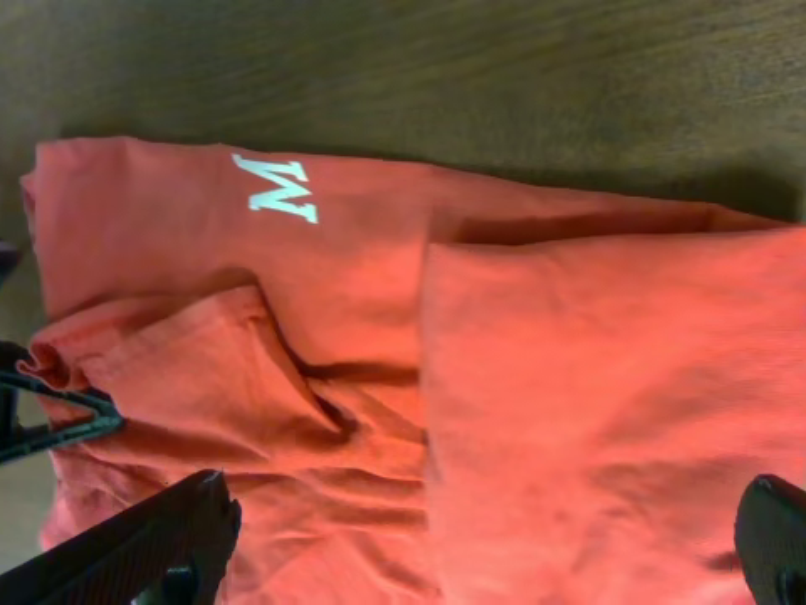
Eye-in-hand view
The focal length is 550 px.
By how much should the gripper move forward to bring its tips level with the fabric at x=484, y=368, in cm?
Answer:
roughly 10.1 cm
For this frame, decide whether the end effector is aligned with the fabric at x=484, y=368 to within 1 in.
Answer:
no
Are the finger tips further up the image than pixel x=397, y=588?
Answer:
yes
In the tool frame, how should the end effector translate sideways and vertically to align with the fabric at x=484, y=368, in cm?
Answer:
left by 0.1 cm and down by 3.5 cm
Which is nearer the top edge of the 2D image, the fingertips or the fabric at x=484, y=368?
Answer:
the fabric at x=484, y=368
